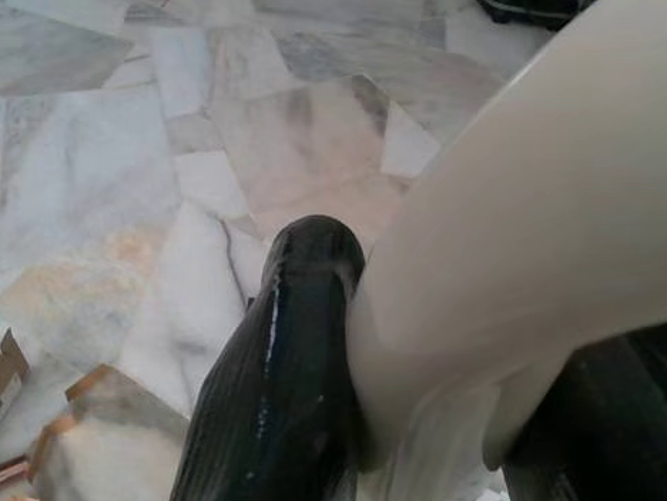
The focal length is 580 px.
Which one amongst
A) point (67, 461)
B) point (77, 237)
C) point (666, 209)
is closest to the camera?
point (666, 209)

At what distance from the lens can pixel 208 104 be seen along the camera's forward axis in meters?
1.208

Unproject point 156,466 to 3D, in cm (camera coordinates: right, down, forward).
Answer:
(-22.8, 27.7, 74.5)

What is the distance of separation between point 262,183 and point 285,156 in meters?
0.090

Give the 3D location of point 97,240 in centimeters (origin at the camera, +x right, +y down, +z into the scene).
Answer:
(-39.2, -1.7, 94.9)

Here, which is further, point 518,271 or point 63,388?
point 63,388

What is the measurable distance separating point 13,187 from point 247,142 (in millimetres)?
433

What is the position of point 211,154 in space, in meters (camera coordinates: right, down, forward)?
(-0.237, -0.186, 1.113)

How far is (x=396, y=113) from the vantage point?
128.3cm

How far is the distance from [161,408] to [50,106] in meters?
0.696

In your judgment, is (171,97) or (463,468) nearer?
(463,468)

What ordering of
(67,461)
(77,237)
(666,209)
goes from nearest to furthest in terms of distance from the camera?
(666,209)
(67,461)
(77,237)

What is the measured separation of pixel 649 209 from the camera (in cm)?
5.9

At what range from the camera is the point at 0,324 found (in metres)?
0.833

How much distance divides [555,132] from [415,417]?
0.113 feet

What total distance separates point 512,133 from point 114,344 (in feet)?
2.821

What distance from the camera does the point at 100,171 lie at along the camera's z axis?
104.4cm

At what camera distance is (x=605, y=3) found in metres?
0.061

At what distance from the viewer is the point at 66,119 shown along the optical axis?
112.0cm

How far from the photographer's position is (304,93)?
4.199 feet

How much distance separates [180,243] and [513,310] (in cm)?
94.1

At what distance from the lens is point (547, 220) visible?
2.54 inches
